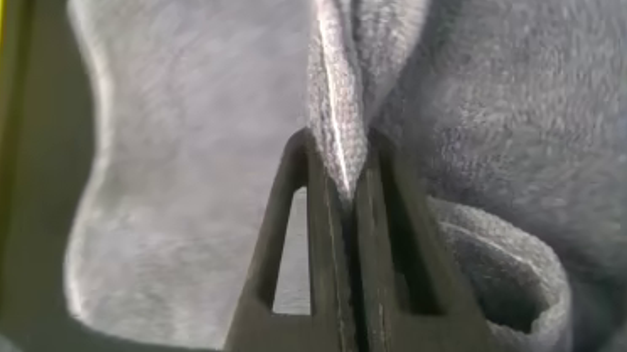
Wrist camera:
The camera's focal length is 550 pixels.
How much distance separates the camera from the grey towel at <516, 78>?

Looks like 9.2 in.

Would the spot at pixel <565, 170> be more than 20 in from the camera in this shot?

nope

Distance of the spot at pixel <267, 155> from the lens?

I'd estimate 10.8 in.

